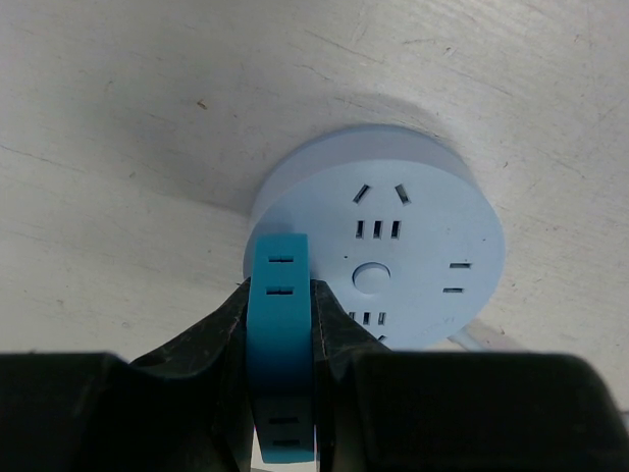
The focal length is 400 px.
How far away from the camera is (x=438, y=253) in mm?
149

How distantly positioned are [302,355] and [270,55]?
104 mm

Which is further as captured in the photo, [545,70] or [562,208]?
[562,208]

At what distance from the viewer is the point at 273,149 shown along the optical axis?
15.6cm

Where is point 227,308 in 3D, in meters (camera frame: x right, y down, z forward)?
(-0.023, 0.020, 0.107)

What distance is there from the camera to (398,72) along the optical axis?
5.53 inches

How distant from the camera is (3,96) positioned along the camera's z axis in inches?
5.62

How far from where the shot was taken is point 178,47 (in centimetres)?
13.5

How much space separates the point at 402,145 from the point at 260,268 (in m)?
0.064

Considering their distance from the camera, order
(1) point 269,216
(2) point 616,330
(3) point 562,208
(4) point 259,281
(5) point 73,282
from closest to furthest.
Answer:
(4) point 259,281 → (1) point 269,216 → (3) point 562,208 → (5) point 73,282 → (2) point 616,330

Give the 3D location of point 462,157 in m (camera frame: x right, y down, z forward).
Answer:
(0.058, -0.031, 0.159)

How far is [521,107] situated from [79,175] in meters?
0.175

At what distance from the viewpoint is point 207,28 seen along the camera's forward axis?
0.431 feet

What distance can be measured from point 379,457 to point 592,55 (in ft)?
0.527

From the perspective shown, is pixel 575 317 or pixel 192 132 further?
pixel 575 317

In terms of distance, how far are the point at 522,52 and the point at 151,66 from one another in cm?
12.7

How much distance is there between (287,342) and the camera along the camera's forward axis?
10.0 cm

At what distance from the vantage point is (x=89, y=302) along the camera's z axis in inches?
7.99

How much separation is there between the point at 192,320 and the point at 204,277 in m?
0.033

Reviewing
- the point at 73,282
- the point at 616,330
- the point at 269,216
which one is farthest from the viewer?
the point at 616,330

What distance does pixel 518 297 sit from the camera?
20.2 cm

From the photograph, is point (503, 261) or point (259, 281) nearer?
point (259, 281)

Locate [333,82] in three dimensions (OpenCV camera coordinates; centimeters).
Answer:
(0.7, -5.4, 14.2)
